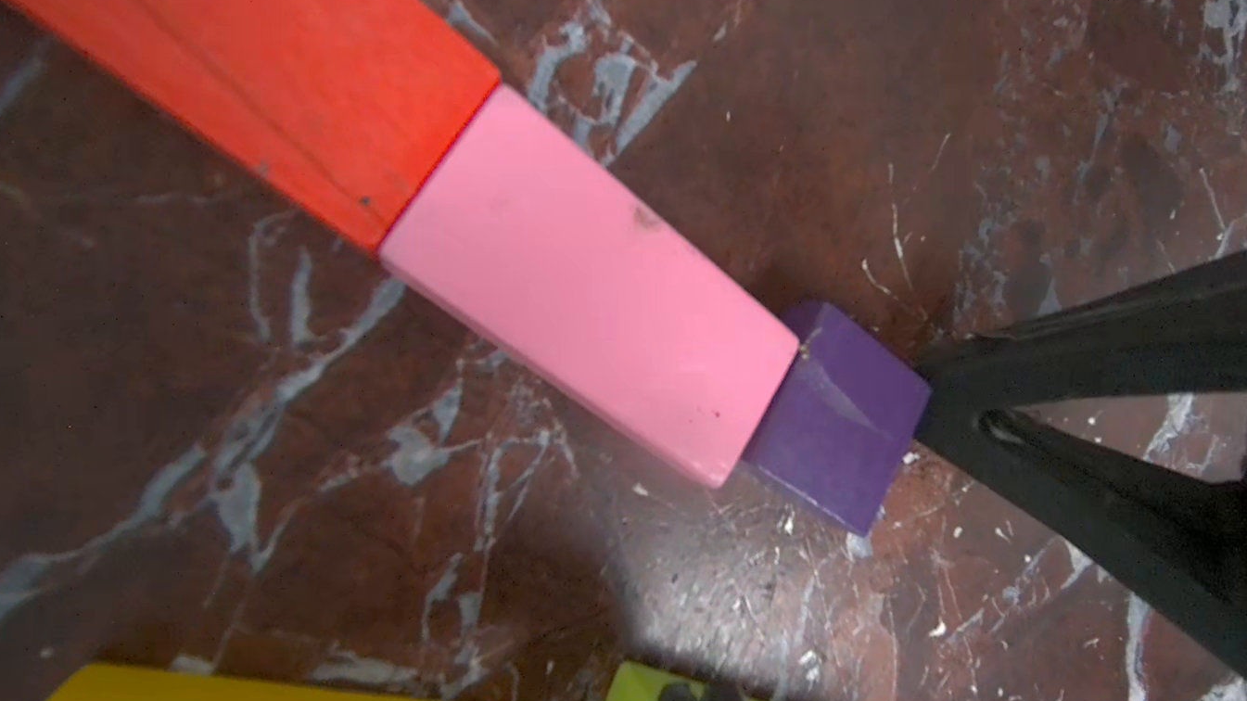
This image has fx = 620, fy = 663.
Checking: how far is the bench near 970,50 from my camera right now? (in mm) roughly 143 mm
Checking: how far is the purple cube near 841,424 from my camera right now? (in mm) roughly 111 mm
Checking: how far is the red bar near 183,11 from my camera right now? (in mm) roughly 72 mm
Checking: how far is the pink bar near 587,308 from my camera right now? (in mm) roughly 92 mm
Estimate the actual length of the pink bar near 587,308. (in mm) roughly 60 mm
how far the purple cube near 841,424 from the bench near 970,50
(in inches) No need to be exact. roughly 4 in
